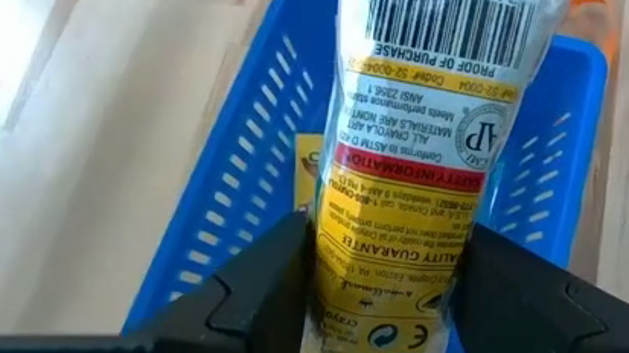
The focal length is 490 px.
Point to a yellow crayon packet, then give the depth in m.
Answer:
(425,140), 0.078 m

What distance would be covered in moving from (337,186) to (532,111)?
126 millimetres

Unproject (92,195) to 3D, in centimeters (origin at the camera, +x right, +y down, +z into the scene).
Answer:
(-10.0, 0.8, 22.5)

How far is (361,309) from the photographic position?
0.288 feet

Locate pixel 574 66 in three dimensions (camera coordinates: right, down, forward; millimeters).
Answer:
(84, -36, 155)

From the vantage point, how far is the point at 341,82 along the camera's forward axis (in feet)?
0.265

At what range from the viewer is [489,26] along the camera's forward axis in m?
0.073

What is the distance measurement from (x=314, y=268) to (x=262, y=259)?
1.4 cm

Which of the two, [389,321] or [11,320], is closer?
[389,321]

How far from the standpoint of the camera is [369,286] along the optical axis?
8.6 cm

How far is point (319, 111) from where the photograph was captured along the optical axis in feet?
0.718

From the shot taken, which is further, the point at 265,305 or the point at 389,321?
the point at 389,321

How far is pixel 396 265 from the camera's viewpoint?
0.276 ft

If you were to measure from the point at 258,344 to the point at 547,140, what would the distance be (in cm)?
14.2

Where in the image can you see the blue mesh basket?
[220, 198]

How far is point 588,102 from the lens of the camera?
0.479ft

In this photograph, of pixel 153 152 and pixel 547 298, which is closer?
pixel 547 298

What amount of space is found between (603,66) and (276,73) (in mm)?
110

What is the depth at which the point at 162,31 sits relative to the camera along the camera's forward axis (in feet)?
0.808
